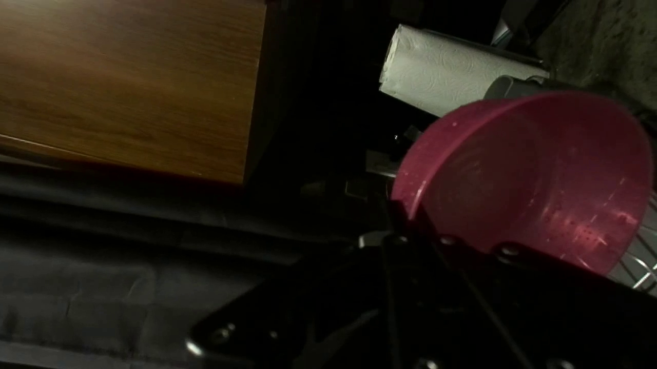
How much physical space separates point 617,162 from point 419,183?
94 millimetres

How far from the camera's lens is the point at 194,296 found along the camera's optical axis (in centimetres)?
48.5

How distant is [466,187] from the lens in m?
0.19

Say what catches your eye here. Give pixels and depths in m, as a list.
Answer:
- tray (641,271): 0.356 m
- paper towel roll (441,72): 0.673 m
- pink-magenta bowl (524,174): 0.190 m

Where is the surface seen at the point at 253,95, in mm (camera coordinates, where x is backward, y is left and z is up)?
(-669, 138, 162)

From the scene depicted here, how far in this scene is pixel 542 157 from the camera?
184 millimetres

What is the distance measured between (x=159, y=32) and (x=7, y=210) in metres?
0.35

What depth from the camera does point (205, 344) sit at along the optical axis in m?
0.08

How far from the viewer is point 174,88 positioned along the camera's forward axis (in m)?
0.67

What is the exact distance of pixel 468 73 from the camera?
2.195ft

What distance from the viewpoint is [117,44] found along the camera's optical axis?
0.64 metres

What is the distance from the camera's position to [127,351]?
0.45 m

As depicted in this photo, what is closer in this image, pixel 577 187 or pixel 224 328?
pixel 224 328

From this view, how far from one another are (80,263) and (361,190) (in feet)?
1.86

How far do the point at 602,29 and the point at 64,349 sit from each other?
0.85 m

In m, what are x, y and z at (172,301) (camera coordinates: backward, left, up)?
(-0.479, 0.202, -0.147)

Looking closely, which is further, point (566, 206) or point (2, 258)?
point (2, 258)

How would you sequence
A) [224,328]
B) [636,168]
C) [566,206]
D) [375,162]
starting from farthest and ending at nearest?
[375,162] → [566,206] → [636,168] → [224,328]
